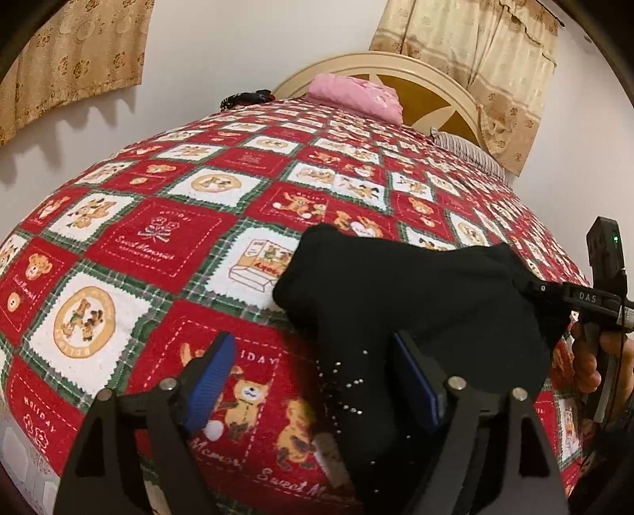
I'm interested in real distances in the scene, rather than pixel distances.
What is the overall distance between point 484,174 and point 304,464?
1.381 m

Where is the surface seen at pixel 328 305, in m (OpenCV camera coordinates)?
(0.009, 0.016, 0.110)

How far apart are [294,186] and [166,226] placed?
14.1cm

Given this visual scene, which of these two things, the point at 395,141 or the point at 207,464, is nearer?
the point at 207,464

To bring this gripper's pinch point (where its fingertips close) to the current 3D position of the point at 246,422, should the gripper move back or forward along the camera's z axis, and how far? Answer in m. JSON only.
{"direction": "back", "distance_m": 0.043}

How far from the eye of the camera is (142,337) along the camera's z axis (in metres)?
0.099

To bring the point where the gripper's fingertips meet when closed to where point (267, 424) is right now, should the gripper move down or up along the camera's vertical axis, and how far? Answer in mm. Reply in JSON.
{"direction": "down", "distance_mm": 31}

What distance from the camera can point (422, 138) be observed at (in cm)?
100.0

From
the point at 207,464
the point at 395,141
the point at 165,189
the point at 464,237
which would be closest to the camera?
the point at 207,464

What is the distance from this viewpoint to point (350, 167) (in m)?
0.338

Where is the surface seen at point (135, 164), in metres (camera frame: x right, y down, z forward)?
(-0.220, -0.134, 0.227)

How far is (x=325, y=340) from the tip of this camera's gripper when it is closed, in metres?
0.030

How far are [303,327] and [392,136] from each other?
2.620 feet

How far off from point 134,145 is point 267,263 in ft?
1.271

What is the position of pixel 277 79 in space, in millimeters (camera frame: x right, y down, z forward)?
(-210, -1267, 1235)

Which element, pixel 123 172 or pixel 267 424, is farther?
pixel 123 172

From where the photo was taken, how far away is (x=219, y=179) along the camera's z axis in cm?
22.5

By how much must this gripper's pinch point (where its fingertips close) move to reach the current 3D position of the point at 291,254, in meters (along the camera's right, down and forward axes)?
(-0.012, -0.046, 0.039)

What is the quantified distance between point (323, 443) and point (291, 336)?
5.7cm

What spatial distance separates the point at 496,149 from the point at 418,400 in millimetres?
1875

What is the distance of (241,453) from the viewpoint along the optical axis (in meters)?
0.077

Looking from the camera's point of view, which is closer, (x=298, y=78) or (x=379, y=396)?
(x=379, y=396)

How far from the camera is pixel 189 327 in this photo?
0.367 feet

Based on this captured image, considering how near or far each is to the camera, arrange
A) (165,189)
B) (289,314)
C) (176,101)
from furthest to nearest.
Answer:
(176,101)
(165,189)
(289,314)

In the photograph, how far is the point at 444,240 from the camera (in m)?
0.243

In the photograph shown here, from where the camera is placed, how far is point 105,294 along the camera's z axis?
0.106 meters

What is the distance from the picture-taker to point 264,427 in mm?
87
